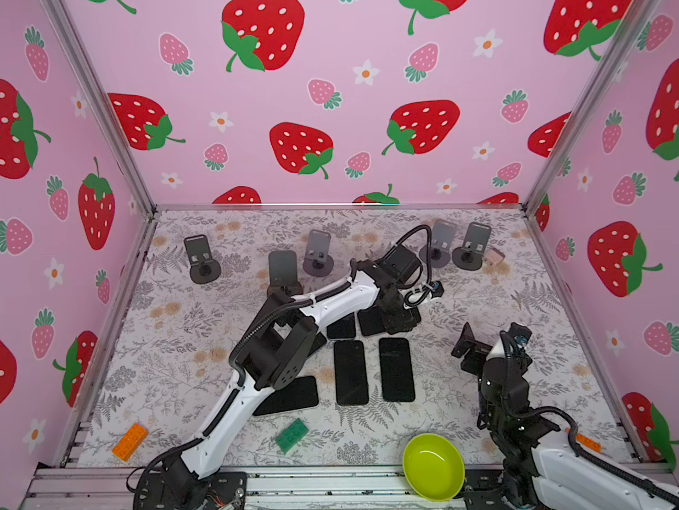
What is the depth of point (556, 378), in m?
0.90
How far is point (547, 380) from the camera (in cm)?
89.4
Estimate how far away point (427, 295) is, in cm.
86.0
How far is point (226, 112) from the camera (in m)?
1.04
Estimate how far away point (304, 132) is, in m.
1.08
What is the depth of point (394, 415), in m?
0.85
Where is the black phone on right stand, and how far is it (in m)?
(397, 381), 0.876 m
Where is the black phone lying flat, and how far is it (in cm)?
(348, 355), 92.7 cm
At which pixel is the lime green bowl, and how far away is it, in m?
(433, 464), 0.779 m
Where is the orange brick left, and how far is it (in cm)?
(130, 441), 80.0 cm
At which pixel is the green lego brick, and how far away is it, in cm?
(298, 430), 81.8 cm
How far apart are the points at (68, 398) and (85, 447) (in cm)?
12.5
